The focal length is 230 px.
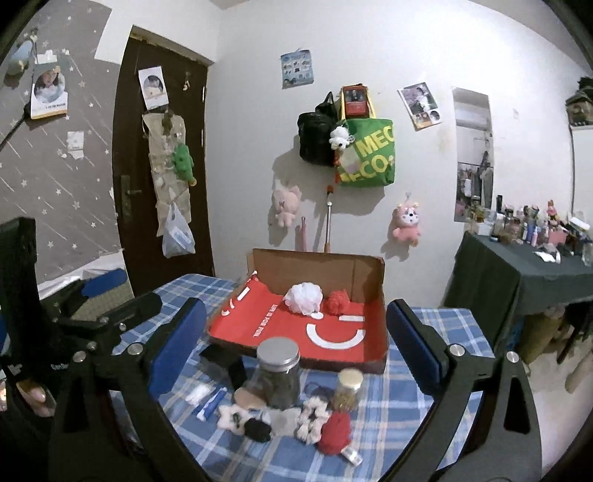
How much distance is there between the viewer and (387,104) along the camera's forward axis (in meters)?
1.129

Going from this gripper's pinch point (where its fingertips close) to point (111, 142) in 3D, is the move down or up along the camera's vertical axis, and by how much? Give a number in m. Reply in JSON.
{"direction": "up", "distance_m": 0.491}

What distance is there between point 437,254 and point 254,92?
1.641 meters

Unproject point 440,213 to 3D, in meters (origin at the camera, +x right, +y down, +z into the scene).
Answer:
(0.897, -0.145, 1.205)

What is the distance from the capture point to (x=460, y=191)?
112.5 centimetres

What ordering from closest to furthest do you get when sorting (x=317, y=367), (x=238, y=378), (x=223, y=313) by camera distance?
(x=238, y=378) → (x=317, y=367) → (x=223, y=313)

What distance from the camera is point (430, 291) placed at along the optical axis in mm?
1344

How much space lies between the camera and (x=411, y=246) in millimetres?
1318

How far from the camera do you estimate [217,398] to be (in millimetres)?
290

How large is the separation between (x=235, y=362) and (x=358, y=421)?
0.719ft

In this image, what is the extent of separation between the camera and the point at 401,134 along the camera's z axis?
1.159 meters

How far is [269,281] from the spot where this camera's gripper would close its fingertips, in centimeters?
53.2

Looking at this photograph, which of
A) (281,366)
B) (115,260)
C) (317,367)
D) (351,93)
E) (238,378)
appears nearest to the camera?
(281,366)

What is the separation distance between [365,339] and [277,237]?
118.5 centimetres

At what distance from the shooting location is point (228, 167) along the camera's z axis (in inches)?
61.22

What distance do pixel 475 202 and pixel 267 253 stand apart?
133.5 centimetres

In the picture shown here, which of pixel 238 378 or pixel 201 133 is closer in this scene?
pixel 238 378

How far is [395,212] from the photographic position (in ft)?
4.254

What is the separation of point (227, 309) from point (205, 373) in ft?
0.564

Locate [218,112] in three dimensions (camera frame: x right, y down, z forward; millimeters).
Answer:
(-568, -920, 1461)

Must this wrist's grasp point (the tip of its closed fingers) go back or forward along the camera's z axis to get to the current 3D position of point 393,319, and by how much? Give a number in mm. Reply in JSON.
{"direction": "back", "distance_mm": 31}

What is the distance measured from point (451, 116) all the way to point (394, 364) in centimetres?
140.7

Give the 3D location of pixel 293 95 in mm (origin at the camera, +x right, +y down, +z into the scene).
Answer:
(-9, -908, 1281)

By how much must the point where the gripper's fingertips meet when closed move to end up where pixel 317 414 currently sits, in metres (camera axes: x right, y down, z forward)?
(0.032, 0.221, 0.127)

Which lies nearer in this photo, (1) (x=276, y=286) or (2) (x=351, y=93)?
(1) (x=276, y=286)

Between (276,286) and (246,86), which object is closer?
(276,286)

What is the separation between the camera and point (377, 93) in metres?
1.125
